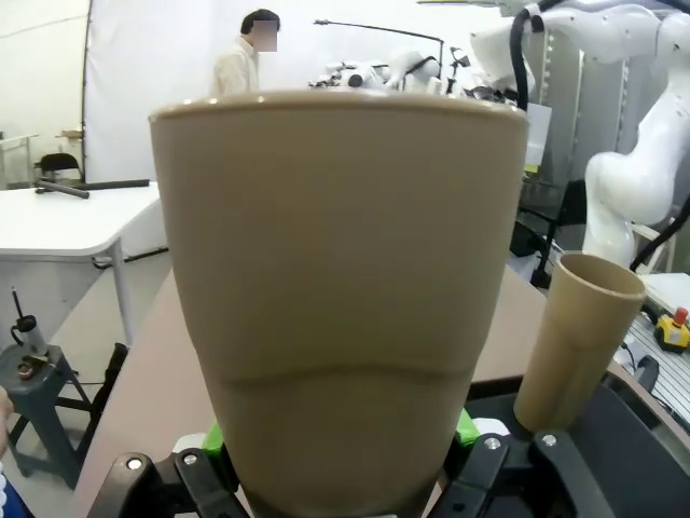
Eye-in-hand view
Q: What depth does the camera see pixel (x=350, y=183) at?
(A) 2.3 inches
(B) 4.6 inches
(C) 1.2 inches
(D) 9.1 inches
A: (A)
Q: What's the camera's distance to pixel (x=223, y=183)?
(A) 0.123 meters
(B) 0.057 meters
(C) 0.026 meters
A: (B)
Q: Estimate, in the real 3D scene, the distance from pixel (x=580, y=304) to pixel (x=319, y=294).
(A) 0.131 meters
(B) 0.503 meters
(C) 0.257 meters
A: (C)
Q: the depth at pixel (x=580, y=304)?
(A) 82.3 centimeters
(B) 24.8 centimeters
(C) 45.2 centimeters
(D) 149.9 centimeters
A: (B)
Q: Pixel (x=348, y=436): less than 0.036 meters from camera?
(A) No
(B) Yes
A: (A)
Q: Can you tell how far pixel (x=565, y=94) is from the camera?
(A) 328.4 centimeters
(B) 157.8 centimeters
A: (A)
